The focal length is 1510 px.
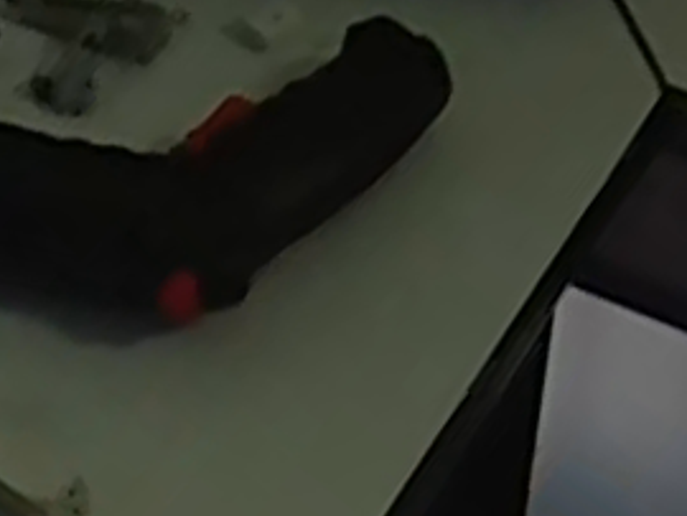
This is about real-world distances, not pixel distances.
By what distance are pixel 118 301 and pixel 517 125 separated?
136 millimetres

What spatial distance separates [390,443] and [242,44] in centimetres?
16.1

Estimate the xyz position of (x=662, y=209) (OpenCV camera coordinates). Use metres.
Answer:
(0.115, -0.017, 0.555)

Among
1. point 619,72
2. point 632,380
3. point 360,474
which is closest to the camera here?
point 360,474

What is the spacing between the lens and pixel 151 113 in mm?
500

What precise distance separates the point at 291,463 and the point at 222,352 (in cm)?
4.2

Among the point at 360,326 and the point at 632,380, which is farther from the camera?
the point at 632,380

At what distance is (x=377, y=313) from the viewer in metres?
0.444

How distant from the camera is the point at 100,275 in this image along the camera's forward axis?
17.01 inches

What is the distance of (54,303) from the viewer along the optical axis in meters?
0.437

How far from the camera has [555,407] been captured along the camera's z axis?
0.694 metres

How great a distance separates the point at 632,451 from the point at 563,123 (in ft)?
0.832

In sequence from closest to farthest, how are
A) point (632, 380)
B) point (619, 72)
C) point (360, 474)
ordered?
1. point (360, 474)
2. point (619, 72)
3. point (632, 380)

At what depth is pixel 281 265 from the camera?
45.8cm

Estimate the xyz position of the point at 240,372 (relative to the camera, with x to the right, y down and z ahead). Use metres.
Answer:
(-0.029, 0.033, 0.429)

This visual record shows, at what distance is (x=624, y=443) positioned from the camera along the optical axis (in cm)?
68.4

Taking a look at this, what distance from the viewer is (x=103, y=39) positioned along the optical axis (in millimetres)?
511

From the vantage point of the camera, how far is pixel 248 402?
0.423m

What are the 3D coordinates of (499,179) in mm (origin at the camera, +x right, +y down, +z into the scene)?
(48, -24, 469)

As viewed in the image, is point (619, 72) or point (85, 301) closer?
point (85, 301)

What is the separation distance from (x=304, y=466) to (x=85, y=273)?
0.086 m

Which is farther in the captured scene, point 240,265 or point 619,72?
point 619,72
